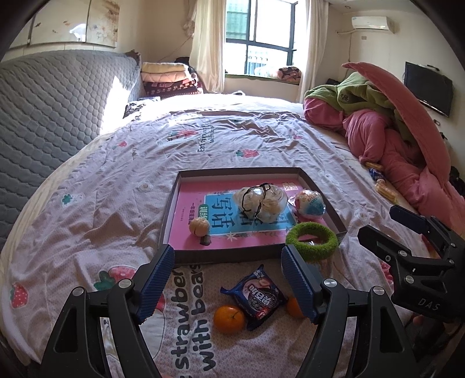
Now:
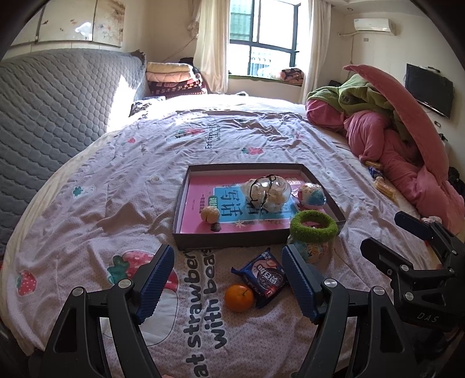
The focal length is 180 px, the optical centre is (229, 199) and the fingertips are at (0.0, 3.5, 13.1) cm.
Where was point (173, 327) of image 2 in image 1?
[160, 348]
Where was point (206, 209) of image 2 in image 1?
[194, 221]
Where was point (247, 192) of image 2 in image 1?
[239, 202]
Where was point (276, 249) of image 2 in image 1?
[271, 264]
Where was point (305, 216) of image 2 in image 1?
[303, 229]
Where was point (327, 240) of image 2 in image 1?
[326, 257]
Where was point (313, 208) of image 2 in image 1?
[312, 218]
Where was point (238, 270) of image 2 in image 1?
[228, 290]
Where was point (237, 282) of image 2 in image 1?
[227, 302]
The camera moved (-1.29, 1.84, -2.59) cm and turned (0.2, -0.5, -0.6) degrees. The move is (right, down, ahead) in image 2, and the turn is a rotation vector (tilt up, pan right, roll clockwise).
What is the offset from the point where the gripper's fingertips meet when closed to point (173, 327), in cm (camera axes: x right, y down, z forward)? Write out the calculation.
In image 1: (160, 348)
Lens distortion: too large to triangulate
Depth ≈ 17.2 cm
Right of the camera ≈ -6.9 cm
Down from the camera ≈ 15.7 cm
Offset = (right, down, depth) − fingertips = (-6.9, 15.7, 17.2) − (0.0, 3.5, 13.1) = (-6.9, 12.2, 4.1) cm
Would closing now pinch that exact spot? no
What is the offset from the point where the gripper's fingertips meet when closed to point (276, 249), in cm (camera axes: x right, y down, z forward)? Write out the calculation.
In image 1: (271, 264)
Lens distortion: too large to triangulate
Depth ≈ 27.7 cm
Right of the camera ≈ 7.6 cm
Down from the camera ≈ 8.0 cm
Offset = (right, down, depth) − fingertips = (7.6, 8.0, 27.7) − (0.0, 3.5, 13.1) = (7.6, 4.5, 14.6) cm
Would closing now pinch that exact spot? no
